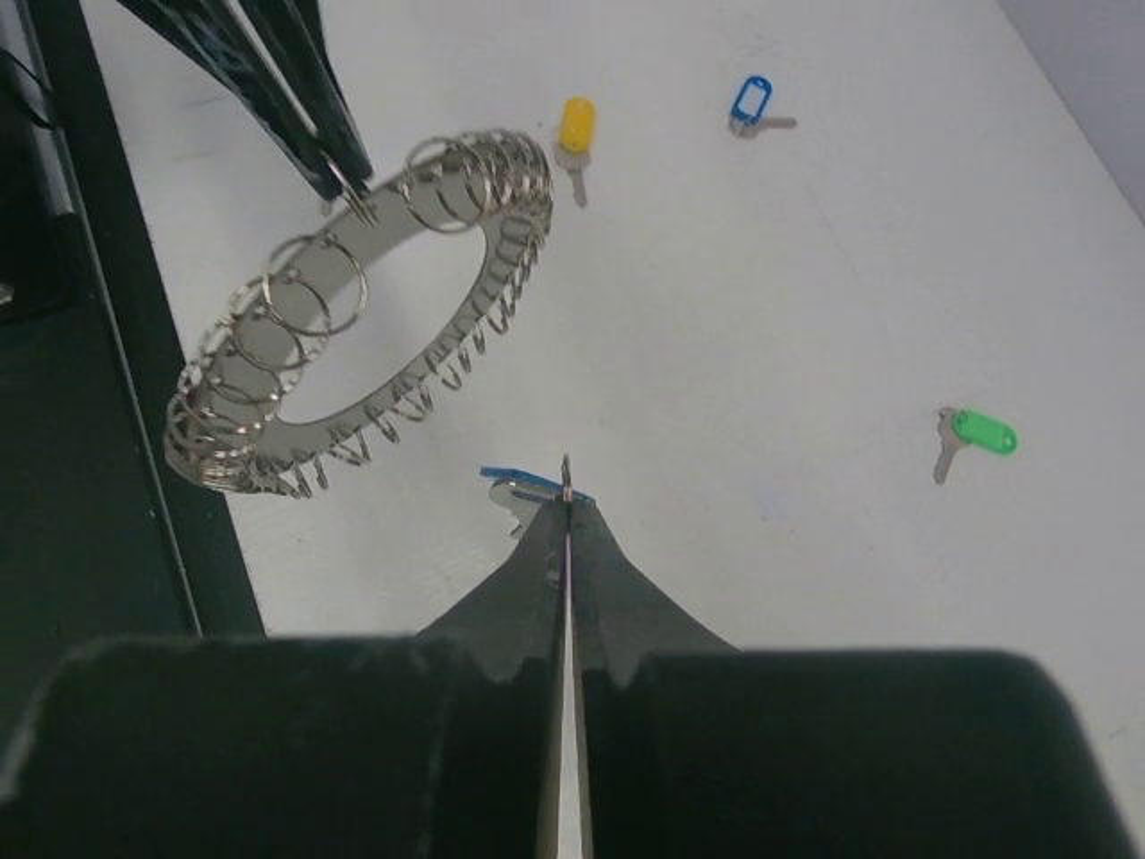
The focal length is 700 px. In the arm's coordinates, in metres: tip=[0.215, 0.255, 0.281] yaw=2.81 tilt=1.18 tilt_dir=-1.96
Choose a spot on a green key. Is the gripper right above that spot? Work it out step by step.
Green key: pixel (975, 428)
Going straight down, the gripper lands at: (510, 601)
Gap right in the image ≈ 0.313 m
Gap up in the image ≈ 0.114 m
Image right, in the arm's axes = (cos(yaw), sin(yaw)) = (cos(2.81), sin(2.81)) = (-0.946, 0.326)
Image up, in the arm's axes = (-sin(yaw), cos(yaw)) = (-0.326, -0.946)
Move = gap right × image right + gap up × image up = 0.313 × (-0.946, 0.326) + 0.114 × (-0.326, -0.946) = (-0.333, -0.006) m
Target = tip + move = (0.215, 0.255) + (-0.333, -0.006) = (-0.118, 0.249) m
Length of the move = √((-0.333)² + (-0.006)²) = 0.333 m
Lined up (within 0.02 m)? 0.333 ≥ 0.02, so no
